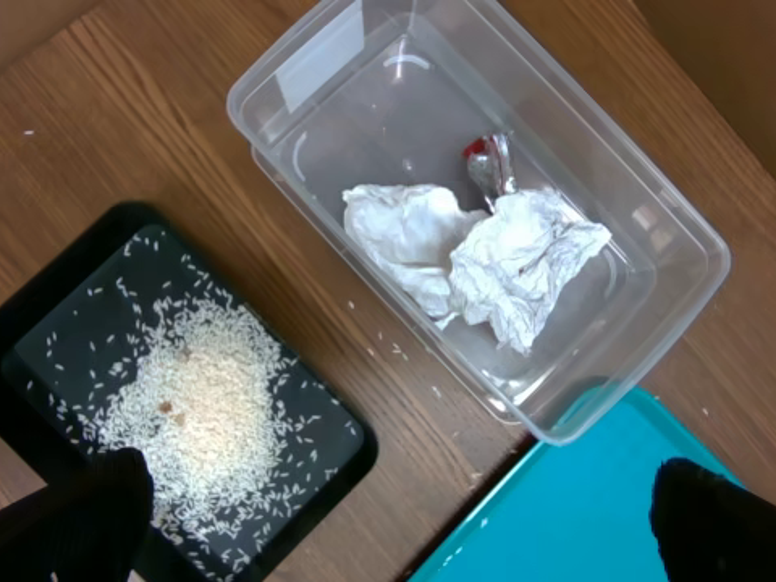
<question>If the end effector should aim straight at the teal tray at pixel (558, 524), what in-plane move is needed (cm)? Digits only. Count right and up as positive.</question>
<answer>(12.7, -28.8)</answer>
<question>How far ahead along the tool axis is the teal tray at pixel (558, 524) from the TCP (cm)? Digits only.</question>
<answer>23.2</answer>
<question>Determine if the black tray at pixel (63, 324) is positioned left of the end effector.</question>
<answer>Yes.</answer>
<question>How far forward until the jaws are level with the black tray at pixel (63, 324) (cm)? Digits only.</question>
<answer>28.1</answer>
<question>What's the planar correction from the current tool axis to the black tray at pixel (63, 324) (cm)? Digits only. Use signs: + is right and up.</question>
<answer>(-26.5, -12.8)</answer>
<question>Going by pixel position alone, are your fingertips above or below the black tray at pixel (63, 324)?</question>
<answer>Below.</answer>
